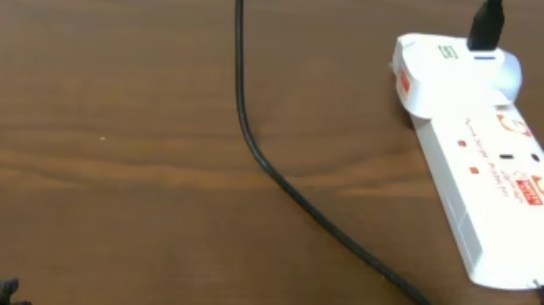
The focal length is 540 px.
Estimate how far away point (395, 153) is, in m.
0.320
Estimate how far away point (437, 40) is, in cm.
32.2
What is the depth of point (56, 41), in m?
0.421
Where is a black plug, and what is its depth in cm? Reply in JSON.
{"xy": [485, 30], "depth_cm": 30.7}
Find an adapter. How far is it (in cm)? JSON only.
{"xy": [526, 238], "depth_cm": 23.8}
